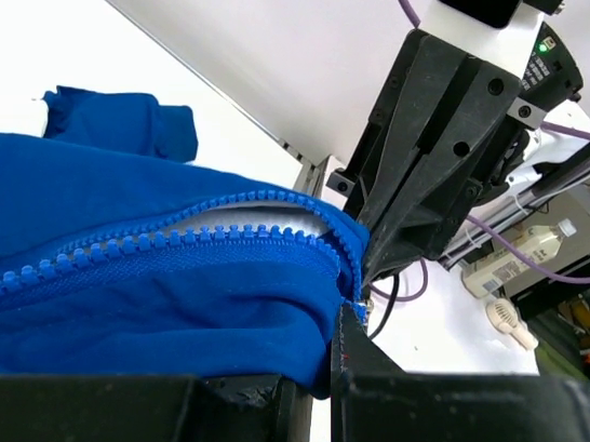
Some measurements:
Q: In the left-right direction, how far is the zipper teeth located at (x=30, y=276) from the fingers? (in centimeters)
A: Estimate: 7.9 centimeters left.
